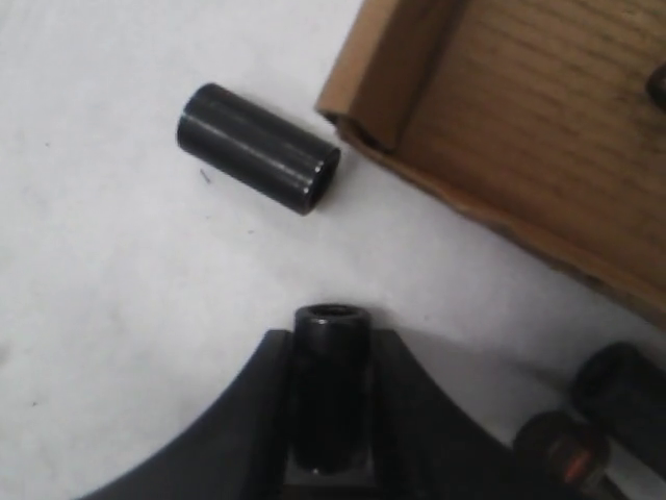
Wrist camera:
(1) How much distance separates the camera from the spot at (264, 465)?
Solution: 73 mm.
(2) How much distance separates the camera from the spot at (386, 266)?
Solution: 123 mm.
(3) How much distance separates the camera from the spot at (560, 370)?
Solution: 117 mm.
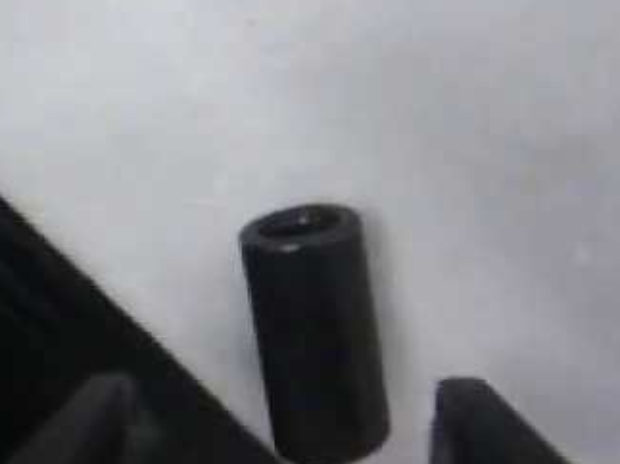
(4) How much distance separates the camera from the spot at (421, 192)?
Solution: 140 mm.
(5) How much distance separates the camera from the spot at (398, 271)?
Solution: 144 mm.
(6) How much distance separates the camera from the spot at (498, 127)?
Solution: 135 mm.
